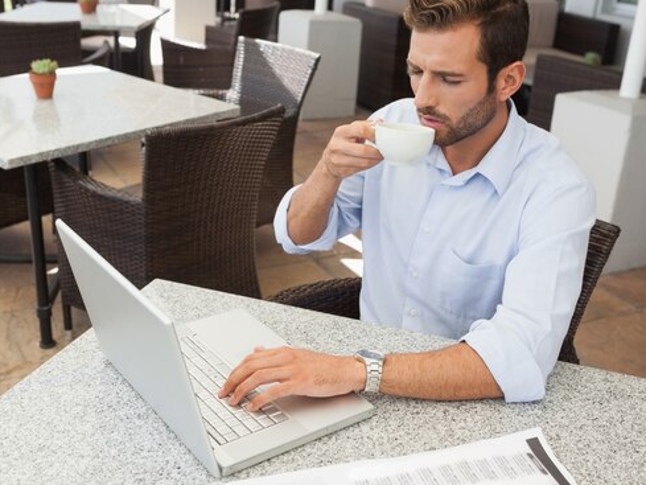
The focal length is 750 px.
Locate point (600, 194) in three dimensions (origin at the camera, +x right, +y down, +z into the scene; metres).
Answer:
(1.26, -0.22, 3.43)

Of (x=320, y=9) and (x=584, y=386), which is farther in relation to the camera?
(x=320, y=9)

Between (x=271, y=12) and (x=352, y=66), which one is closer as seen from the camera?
(x=271, y=12)

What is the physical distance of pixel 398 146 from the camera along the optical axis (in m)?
1.22

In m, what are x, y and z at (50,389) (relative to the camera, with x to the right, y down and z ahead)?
(-0.40, 0.22, 1.10)

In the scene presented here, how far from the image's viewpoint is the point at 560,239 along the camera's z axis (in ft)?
4.22

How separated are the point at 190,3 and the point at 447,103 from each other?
22.7 feet

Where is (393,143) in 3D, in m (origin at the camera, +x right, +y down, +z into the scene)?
(0.11, -0.16, 1.22)

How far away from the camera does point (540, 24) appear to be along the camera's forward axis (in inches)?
262

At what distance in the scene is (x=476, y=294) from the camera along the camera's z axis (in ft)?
5.01

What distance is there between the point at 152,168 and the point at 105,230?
378mm

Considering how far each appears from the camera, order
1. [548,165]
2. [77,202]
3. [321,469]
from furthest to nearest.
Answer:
[77,202], [548,165], [321,469]

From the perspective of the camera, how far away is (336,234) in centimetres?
172

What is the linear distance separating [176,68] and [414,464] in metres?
4.06

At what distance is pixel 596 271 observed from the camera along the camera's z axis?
1.56m

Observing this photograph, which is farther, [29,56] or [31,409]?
[29,56]

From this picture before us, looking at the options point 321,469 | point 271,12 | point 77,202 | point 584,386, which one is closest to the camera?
point 321,469

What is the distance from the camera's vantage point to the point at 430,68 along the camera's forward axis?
1.40 meters

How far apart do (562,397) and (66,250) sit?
79 cm

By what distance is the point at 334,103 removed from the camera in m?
5.81

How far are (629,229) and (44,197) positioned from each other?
2601mm

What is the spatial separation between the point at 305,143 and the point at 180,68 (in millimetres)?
1004

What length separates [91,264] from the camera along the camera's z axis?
3.21 ft
